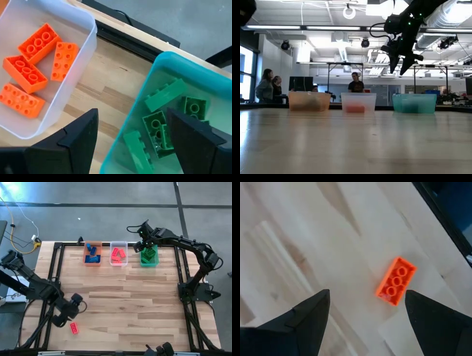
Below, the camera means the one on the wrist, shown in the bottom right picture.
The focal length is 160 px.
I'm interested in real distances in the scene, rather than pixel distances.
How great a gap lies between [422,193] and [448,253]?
11.2 centimetres

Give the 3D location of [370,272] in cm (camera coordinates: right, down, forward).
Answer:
(2.4, 0.6, 25.1)

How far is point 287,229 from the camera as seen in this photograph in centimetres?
24.1

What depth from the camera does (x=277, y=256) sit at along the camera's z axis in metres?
0.237

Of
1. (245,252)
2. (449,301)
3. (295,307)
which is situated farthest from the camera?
(449,301)

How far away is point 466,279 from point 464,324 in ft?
0.829

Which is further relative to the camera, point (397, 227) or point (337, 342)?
point (397, 227)

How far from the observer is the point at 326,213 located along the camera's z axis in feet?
0.816

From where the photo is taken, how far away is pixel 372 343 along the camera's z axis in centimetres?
24.5

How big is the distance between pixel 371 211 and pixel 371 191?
3.4 centimetres

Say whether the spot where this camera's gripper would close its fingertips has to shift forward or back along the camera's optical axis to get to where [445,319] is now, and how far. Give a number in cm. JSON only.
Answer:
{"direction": "back", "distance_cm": 4.1}

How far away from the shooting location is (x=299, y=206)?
24.5cm

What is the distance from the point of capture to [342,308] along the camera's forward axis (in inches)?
9.58

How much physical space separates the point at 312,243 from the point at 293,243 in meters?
0.030

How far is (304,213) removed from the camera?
24.5 cm

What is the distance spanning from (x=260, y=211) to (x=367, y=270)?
189mm

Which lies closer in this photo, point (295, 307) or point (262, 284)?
point (295, 307)

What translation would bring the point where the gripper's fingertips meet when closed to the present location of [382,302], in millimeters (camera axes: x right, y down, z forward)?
(32, 34, 141)

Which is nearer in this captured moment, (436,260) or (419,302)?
(419,302)

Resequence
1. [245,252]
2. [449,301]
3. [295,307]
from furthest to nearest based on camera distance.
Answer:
[449,301], [245,252], [295,307]

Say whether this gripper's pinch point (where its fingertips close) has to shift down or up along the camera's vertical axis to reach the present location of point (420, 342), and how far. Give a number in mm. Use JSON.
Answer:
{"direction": "down", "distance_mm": 23}

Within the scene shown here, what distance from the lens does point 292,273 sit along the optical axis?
238 millimetres

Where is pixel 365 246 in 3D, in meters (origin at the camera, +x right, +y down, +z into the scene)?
(0.016, -0.037, 0.253)

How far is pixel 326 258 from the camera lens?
245mm

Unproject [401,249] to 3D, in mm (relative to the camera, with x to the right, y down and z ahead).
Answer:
(75, -32, 259)

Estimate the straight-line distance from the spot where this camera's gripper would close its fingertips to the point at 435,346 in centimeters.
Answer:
4.8
